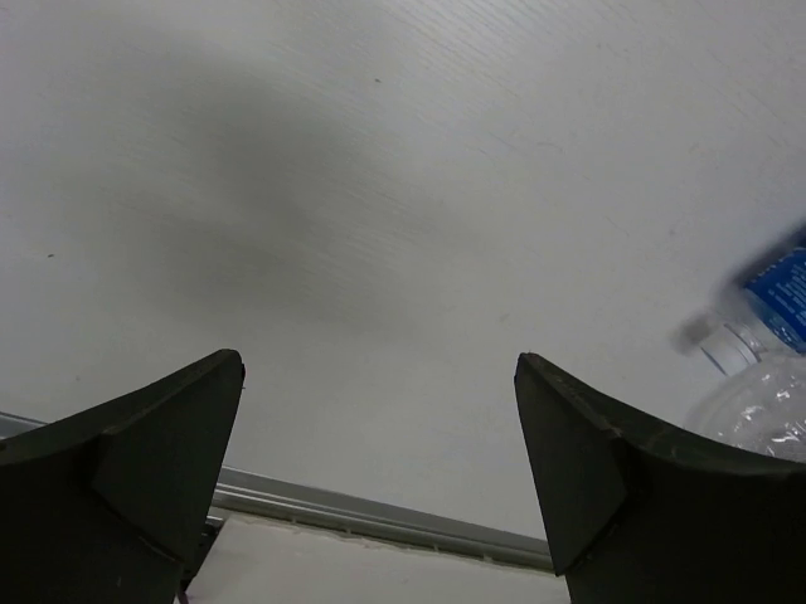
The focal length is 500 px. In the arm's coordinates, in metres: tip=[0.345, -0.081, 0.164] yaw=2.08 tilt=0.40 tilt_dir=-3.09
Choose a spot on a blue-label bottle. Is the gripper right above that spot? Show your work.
Blue-label bottle: pixel (775, 296)
Spot straight below the gripper: (337, 201)
Offset right in the picture ≈ 0.273 m
Offset up in the picture ≈ -0.064 m
Picture right, in the arm's axes = (cos(yaw), sin(yaw)) = (cos(2.08), sin(2.08)) = (-0.487, 0.873)
Picture up, in the arm's axes = (-sin(yaw), cos(yaw)) = (-0.873, -0.487)
Move = offset right * picture right + offset up * picture up = 0.273 * (-0.487, 0.873) + (-0.064) * (-0.873, -0.487) = (-0.077, 0.269) m
Target = tip + move = (0.345, -0.081) + (-0.077, 0.269) = (0.268, 0.188) m
Length of the move = sqrt((-0.077)^2 + 0.269^2) = 0.280 m
Lined up (within 0.02 m)? 0.280 >= 0.02, so no
